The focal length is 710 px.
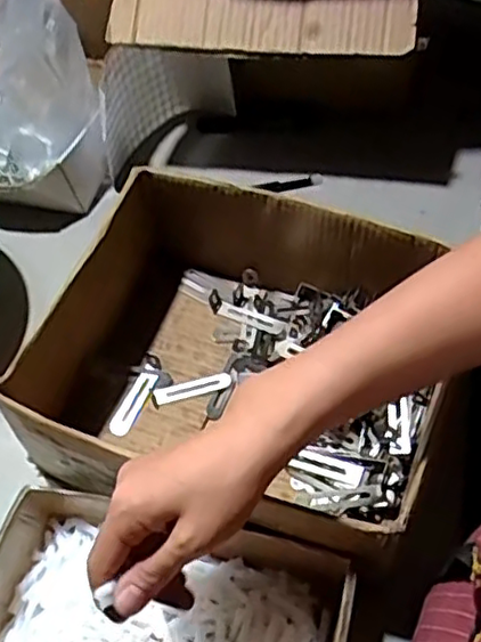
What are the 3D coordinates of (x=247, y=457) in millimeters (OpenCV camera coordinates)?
(4, 74, 378)

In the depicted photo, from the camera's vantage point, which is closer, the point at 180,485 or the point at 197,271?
the point at 180,485

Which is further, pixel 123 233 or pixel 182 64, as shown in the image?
pixel 182 64

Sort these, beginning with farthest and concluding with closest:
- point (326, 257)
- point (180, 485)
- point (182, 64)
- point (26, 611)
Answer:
point (182, 64), point (326, 257), point (26, 611), point (180, 485)

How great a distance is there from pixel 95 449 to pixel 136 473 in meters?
0.105

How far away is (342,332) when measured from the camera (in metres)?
0.426

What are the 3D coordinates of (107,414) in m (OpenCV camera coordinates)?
(-0.117, 0.083, 0.627)

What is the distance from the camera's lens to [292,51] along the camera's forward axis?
2.218 feet

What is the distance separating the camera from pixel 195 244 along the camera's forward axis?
0.681 m

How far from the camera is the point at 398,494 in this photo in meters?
0.555

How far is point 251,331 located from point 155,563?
30.5cm

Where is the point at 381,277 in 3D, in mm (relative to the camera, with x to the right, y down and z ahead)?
(124, -37, 626)

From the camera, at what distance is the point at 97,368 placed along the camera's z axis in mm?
633

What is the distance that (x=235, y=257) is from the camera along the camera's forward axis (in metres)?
0.676

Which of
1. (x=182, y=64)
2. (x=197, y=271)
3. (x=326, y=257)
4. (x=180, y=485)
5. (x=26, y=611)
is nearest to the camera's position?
(x=180, y=485)

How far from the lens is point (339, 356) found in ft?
1.344

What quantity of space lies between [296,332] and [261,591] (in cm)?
23.8

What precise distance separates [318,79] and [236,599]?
22.05 inches

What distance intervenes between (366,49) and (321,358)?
1.202ft

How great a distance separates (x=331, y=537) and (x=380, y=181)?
428mm

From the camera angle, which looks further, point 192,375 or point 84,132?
point 84,132

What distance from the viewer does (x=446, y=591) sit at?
0.428 m

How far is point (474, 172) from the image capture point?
2.520 feet
